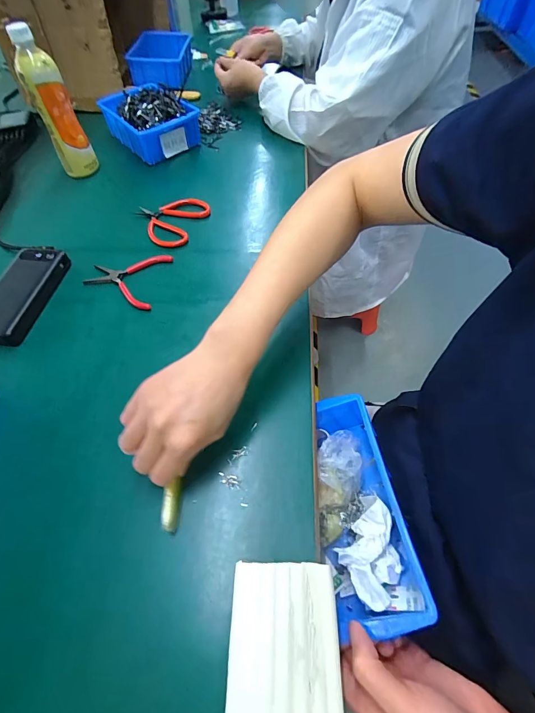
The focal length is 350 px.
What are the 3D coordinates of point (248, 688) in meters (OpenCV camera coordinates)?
(-0.015, 0.233, 0.260)

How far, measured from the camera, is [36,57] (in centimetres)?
49.4

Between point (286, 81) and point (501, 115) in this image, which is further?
point (286, 81)

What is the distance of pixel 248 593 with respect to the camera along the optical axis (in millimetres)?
285

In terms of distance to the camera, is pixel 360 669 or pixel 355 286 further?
pixel 355 286

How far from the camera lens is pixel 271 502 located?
327mm

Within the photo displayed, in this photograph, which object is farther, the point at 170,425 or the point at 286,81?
the point at 286,81

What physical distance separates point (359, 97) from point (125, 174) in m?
0.446

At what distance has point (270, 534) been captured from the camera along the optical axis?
0.315 m

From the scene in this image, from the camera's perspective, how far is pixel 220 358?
0.303 meters

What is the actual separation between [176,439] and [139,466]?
0.047m

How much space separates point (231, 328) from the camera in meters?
0.318

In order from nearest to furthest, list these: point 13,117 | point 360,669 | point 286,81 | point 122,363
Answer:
1. point 360,669
2. point 122,363
3. point 286,81
4. point 13,117

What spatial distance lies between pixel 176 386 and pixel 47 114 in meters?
0.581

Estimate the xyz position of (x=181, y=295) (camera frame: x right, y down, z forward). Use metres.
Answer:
(-0.119, -0.085, 0.463)

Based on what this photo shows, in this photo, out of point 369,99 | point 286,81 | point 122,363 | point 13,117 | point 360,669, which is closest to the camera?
point 360,669

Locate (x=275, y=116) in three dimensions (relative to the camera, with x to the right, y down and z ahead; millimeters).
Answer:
(14, -490, 676)

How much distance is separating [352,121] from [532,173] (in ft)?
1.644

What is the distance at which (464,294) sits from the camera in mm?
1259

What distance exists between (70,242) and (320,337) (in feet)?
3.129

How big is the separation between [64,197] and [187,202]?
229 mm

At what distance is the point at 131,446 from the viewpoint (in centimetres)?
29.6

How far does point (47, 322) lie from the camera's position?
44.5 centimetres
